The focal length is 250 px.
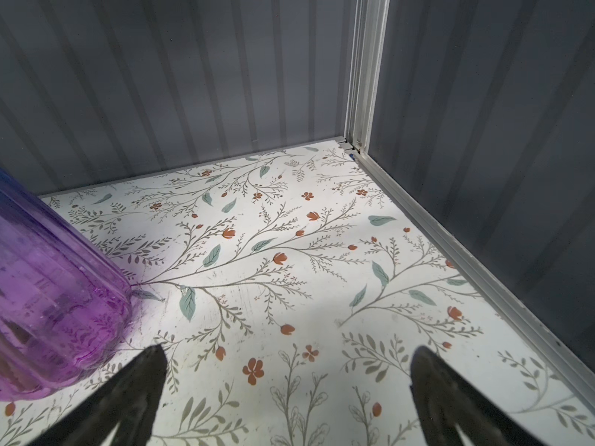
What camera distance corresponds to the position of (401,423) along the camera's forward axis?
0.171 metres

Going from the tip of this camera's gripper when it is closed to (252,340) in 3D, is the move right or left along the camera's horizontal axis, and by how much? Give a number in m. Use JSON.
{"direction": "left", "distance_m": 0.033}

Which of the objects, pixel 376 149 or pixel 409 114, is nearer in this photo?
pixel 409 114

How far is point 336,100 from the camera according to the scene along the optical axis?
463mm

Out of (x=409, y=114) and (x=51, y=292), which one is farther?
(x=409, y=114)

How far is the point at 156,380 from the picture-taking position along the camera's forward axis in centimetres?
8.8

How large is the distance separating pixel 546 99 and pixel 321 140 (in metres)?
0.332

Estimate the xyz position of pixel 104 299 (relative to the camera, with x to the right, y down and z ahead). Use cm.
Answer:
(-14.8, 5.4, 18.7)

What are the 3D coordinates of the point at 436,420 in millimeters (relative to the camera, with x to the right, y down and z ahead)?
(44, 59, 84)

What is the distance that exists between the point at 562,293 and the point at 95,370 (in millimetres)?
407

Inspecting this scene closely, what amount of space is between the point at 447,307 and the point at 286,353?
5.74 inches

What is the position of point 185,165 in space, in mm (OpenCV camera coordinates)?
(-209, -100, 452)

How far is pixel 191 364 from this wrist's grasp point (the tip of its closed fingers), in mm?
143

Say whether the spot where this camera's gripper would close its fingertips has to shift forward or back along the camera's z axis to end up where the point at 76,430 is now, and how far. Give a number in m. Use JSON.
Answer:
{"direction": "back", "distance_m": 0.038}

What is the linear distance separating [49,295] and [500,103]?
394mm

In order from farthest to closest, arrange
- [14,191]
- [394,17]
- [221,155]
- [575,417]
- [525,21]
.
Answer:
[221,155] > [394,17] > [525,21] > [575,417] > [14,191]

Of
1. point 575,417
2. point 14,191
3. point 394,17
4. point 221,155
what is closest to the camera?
point 14,191

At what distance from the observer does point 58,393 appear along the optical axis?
187 millimetres

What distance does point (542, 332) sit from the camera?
0.227m

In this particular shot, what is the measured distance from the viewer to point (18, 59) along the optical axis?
302 mm

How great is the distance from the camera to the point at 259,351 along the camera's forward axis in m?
0.205

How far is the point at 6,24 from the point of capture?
0.923ft

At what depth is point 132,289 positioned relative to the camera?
0.818 feet

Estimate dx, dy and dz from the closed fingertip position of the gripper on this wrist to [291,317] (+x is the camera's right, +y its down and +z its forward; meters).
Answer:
(-0.001, 0.030, 0.130)

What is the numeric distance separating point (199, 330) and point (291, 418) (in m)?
0.101

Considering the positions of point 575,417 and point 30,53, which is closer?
point 575,417

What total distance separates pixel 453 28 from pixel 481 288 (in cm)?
25.6
